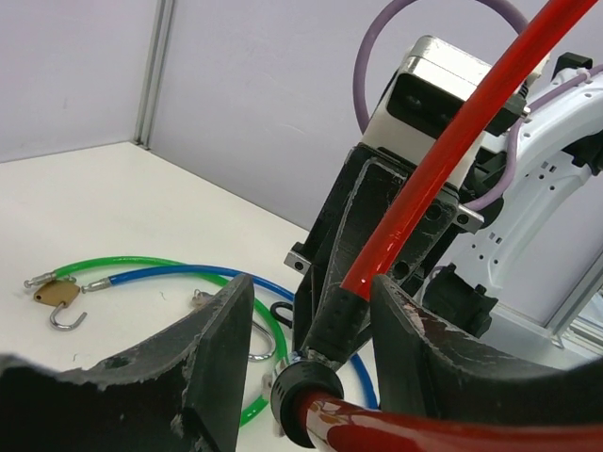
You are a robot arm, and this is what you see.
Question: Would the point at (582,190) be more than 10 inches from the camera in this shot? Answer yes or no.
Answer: Yes

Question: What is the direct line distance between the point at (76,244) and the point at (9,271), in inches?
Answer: 3.7 inches

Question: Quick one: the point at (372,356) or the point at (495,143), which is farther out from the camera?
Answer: The point at (372,356)

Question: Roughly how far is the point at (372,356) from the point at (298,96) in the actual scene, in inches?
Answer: 21.3 inches

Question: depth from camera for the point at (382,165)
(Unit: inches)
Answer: 7.9 inches

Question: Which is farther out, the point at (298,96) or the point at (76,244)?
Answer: The point at (298,96)

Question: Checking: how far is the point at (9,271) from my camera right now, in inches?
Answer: 19.2 inches

